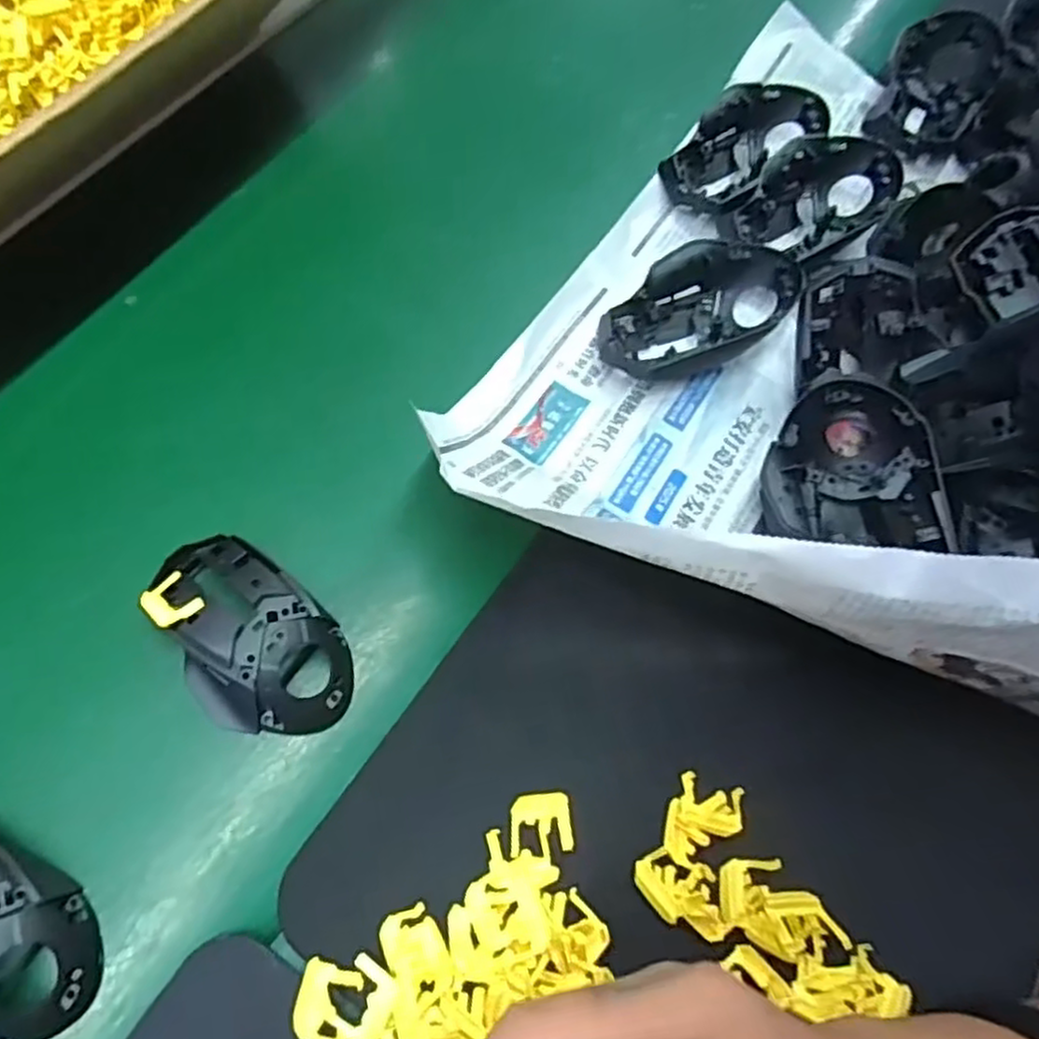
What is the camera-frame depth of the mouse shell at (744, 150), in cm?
50.3
